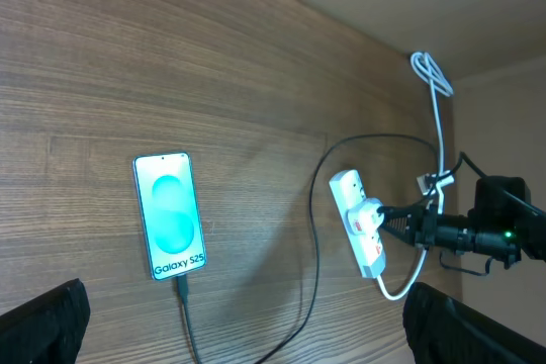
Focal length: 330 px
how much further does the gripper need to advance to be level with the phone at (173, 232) Roughly 25.0cm.
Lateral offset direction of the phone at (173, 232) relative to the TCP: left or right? Easy: left.
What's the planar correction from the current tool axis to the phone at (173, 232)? Go 9.2cm to the left and 15.0cm down.
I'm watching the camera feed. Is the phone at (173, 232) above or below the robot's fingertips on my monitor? The phone at (173, 232) appears above the robot's fingertips in the photo.
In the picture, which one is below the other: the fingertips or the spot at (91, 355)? In the picture, the spot at (91, 355) is below the fingertips.
